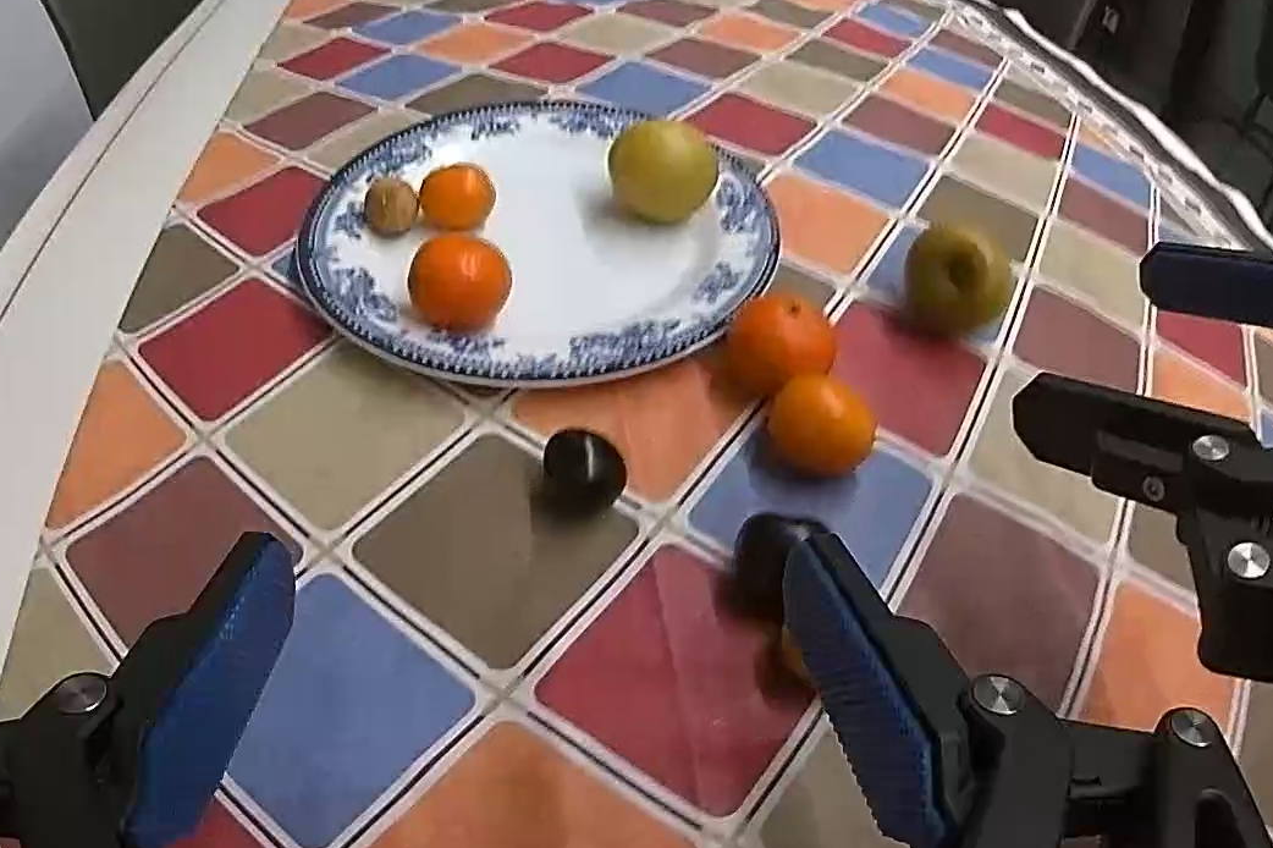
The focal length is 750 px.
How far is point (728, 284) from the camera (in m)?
0.299
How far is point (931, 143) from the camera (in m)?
0.415
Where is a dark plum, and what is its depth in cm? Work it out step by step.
Pixel: (583, 469)
Endpoints: (543, 471), (626, 471)
Span in the image = 626 - 543 = 83 px
Physical span ≈ 2.6 cm
Depth = focal length × physical span / span in the image = 750 × 2.6 / 83 = 23.5 cm
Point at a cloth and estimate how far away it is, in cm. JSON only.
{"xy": [573, 847], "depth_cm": 16.1}
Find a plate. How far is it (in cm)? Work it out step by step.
Pixel: (352, 277)
Endpoints: (295, 265), (777, 223)
Span in the image = √((777 - 295)² + (265 - 223)²) = 484 px
Physical span ≈ 21.5 cm
Depth = focal length × physical span / span in the image = 750 × 21.5 / 484 = 33.3 cm
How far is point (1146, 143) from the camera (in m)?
0.442
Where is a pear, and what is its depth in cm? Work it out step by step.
Pixel: (662, 171)
Endpoints: (607, 172), (718, 172)
Span in the image = 718 - 607 = 111 px
Physical span ≈ 5.0 cm
Depth = focal length × physical span / span in the image = 750 × 5.0 / 111 = 33.8 cm
